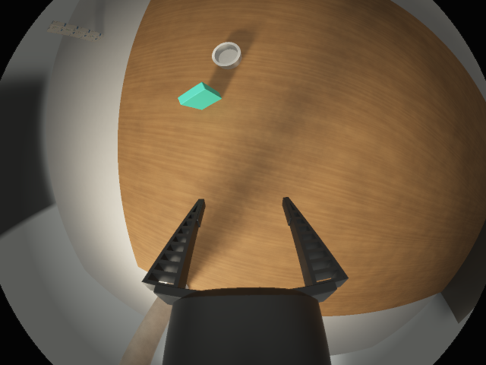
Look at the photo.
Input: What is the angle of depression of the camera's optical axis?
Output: around 70°
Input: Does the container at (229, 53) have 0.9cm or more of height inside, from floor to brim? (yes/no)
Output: yes
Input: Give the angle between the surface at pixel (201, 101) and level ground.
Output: around 90°
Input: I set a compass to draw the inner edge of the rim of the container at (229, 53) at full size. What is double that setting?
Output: around 4.2cm
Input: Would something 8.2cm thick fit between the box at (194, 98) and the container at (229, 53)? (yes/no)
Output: no
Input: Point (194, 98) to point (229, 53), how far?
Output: around 12.3cm
